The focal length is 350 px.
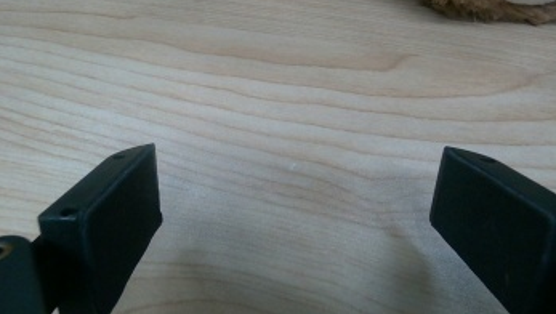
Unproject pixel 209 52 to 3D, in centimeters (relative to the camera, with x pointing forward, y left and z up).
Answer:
(15.8, 3.2, 4.8)

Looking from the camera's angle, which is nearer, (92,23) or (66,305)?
(66,305)

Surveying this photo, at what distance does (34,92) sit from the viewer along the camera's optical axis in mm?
145

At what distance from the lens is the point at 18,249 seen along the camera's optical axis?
5.9 centimetres

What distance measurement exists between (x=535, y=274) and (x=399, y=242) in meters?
0.047

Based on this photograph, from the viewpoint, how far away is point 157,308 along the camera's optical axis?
101 mm

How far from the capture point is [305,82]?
5.82 inches

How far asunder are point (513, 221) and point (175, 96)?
0.122 metres

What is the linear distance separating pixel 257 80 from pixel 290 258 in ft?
0.250

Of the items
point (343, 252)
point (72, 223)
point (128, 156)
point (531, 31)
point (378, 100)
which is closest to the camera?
point (72, 223)

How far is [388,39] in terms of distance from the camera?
162 millimetres

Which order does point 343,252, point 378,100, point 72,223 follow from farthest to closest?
point 378,100 → point 343,252 → point 72,223

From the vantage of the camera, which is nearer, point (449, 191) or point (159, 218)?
point (449, 191)

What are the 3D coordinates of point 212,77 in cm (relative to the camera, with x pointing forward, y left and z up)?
(15.0, 2.9, 3.5)

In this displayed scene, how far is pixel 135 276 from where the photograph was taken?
0.346 feet

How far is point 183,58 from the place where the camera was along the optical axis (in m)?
0.156

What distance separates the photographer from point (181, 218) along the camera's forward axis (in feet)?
0.379

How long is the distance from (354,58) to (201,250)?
0.342 ft

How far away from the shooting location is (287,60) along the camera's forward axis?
0.508 ft

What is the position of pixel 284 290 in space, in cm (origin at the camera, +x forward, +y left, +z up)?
(10.4, -0.2, -4.0)

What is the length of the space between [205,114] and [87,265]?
0.279 ft

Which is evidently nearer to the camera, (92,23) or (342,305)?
(342,305)

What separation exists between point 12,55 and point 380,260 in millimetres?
184
